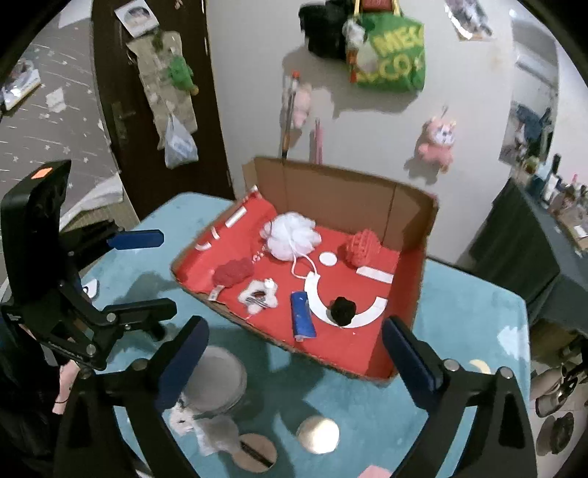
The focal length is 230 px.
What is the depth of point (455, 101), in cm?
63.4
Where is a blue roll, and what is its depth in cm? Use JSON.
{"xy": [302, 319], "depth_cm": 30.3}
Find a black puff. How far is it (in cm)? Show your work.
Pixel: (343, 311)
Opposite edges: (330, 304), (353, 318)
Size in the image = √((353 − 330)² + (318 − 304)²) = 27 px
Real size ≈ 3.6 cm
Distance from the camera = focal length × real size / size in the image = 230 × 3.6 / 27 = 30.7 cm
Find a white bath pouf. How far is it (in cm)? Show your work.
Pixel: (291, 240)
Opposite edges: (267, 251), (313, 221)
Size in the image = √((313 − 267)² + (251 − 221)²) = 55 px
Real size ≈ 9.2 cm
Distance from the camera = focal length × real size / size in the image = 230 × 9.2 / 55 = 38.5 cm
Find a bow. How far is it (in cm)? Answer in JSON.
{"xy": [258, 297], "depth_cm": 33.6}
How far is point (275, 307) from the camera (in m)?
0.334
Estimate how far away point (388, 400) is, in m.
0.228
